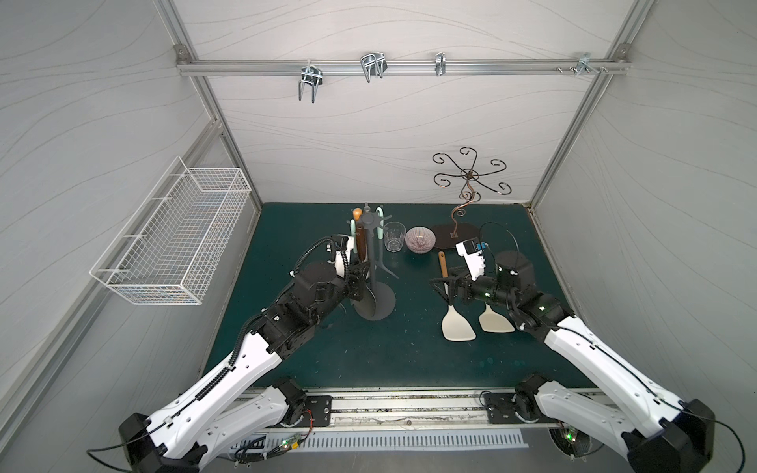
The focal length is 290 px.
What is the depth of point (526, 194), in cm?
124.2
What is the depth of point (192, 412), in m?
0.41
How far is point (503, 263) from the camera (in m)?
0.57
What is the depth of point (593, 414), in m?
0.53
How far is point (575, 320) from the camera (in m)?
0.52
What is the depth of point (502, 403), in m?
0.76
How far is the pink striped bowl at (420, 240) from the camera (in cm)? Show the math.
Edge pixels: (410, 229), (431, 250)
Physical size: about 10.9 cm
Size in pixels = sqrt((431 - 410)^2 + (250 - 229)^2) = 30 px
Depth = focal length * physical size / size in pixels = 290 * 10.9 / 30 = 105.4 cm
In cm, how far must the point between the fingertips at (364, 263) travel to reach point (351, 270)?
8.9
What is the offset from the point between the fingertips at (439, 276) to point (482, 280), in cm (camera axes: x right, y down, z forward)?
8.0, -0.4, -9.2
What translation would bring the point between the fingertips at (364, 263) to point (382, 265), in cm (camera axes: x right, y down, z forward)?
4.2, 2.0, 11.8
